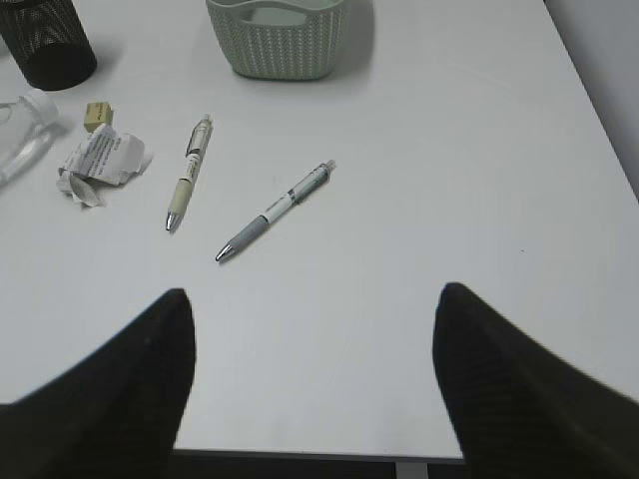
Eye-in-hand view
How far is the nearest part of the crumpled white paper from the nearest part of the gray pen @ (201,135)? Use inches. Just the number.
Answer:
1.4
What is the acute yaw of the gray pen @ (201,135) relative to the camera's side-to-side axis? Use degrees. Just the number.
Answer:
85
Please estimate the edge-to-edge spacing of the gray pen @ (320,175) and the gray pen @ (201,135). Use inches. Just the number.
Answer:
1.9
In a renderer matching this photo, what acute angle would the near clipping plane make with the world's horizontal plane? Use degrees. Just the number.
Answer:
35
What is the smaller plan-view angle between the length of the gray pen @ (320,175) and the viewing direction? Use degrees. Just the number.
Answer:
43
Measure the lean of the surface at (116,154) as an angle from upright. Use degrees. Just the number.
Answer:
38
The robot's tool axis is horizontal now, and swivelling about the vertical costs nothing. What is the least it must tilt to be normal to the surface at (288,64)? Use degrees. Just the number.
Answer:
10
